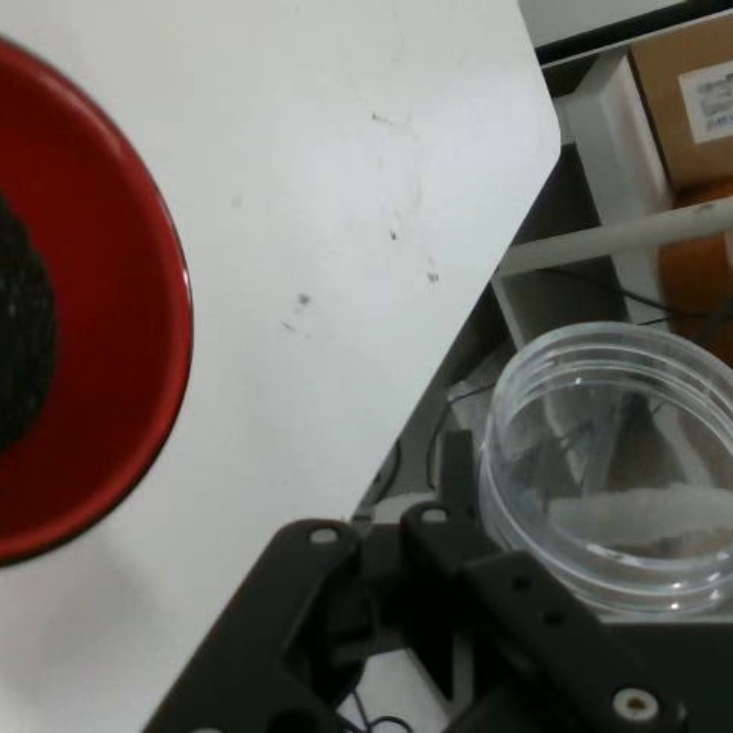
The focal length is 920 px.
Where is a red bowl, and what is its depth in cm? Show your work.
Location: (63, 167)
Edge pixels: (83, 95), (83, 530)
Apparent size = 530 - 95 = 435 px
True size ≈ 13.4 cm
Depth = focal length * true size / apparent size = 920 * 13.4 / 435 = 28.3 cm
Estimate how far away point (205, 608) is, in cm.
39.1
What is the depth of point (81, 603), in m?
0.341
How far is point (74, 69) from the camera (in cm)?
36.6
